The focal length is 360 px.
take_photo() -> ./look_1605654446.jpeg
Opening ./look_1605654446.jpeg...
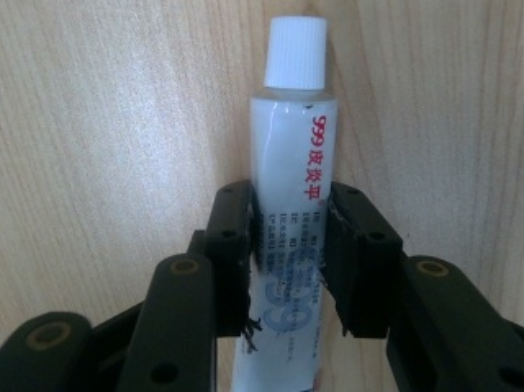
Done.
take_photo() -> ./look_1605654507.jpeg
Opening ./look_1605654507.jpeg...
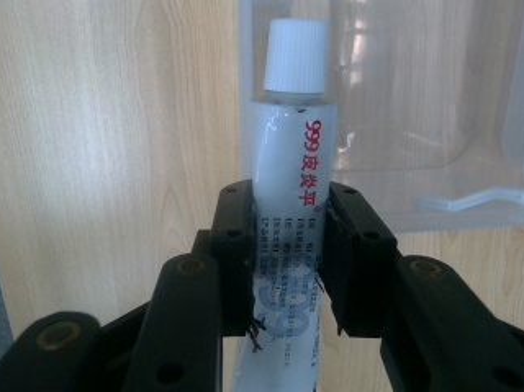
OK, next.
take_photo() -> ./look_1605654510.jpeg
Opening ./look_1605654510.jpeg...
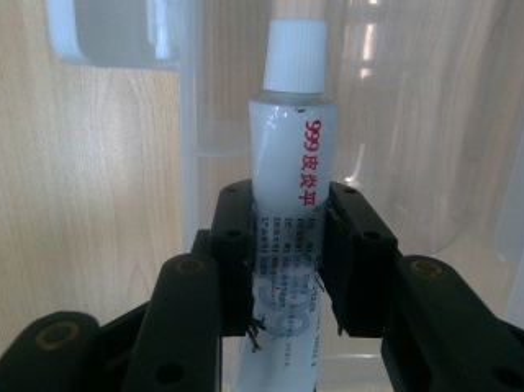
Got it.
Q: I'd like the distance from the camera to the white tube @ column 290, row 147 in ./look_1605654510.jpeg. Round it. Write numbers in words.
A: Eight centimetres
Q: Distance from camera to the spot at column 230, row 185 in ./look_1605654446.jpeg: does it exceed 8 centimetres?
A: Yes
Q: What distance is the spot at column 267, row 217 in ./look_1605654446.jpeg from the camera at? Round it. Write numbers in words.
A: Eight centimetres
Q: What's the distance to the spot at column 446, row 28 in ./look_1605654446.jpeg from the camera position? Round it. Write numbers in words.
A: Ten centimetres
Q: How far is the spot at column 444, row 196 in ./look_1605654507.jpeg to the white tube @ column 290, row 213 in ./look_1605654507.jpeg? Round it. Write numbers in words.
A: Twenty-four centimetres
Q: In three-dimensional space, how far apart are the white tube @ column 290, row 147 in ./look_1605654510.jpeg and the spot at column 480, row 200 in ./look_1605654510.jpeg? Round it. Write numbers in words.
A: Twenty-two centimetres
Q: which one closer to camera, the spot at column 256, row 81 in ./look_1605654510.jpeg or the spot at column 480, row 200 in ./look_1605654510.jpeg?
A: The spot at column 256, row 81 in ./look_1605654510.jpeg
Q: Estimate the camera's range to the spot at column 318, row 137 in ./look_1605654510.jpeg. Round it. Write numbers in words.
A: Eight centimetres
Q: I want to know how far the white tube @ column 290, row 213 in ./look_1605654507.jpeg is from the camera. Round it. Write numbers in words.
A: Nine centimetres
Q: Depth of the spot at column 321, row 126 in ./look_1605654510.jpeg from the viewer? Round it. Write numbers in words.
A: Eight centimetres
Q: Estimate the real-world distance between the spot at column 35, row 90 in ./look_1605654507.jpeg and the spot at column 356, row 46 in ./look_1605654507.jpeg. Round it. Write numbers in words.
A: Twenty-one centimetres
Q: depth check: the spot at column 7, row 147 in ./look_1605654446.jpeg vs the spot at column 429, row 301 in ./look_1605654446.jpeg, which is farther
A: The spot at column 7, row 147 in ./look_1605654446.jpeg
